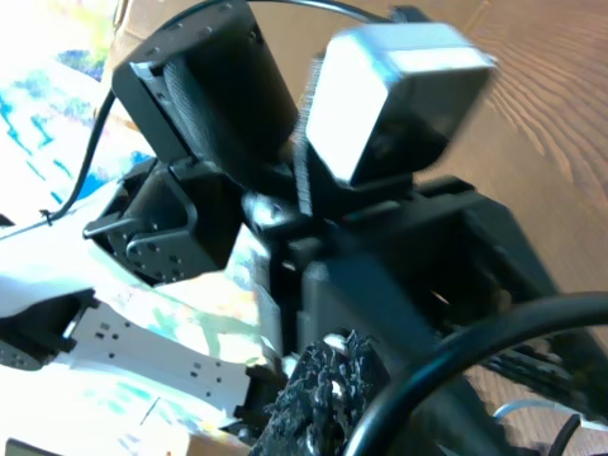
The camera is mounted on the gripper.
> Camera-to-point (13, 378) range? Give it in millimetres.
Approximately 1435 millimeters
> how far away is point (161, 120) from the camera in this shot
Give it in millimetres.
Approximately 190 millimeters
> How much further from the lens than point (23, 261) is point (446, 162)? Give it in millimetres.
Approximately 331 millimeters
